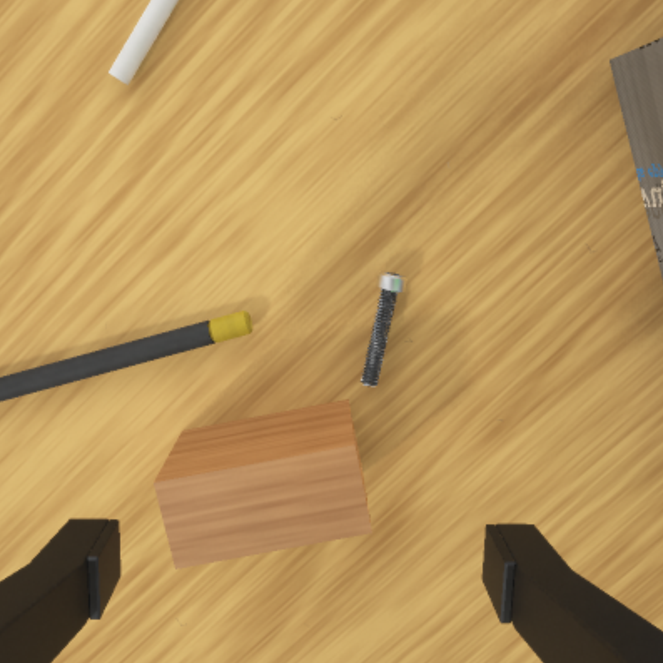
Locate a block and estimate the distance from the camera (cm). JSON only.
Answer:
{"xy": [263, 485], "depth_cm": 18.0}

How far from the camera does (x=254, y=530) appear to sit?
0.183 metres

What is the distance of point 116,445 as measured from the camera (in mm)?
217

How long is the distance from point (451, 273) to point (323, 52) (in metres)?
0.080

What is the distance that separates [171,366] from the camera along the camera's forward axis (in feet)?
0.694

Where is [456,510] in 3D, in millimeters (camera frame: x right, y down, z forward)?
(43, 61, 225)

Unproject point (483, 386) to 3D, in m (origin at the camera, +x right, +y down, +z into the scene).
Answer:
(0.051, 0.018, 0.215)

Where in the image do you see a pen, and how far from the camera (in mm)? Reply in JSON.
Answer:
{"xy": [69, 369], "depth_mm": 203}

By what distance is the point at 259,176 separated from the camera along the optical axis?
0.650 feet

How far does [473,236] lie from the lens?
204mm

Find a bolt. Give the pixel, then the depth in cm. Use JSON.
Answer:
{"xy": [381, 326], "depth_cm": 20.3}

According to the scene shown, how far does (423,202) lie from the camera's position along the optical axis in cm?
20.1

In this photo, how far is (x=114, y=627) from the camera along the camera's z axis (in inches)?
9.16

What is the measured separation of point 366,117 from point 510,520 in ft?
0.473

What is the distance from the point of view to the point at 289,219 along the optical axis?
0.201 m
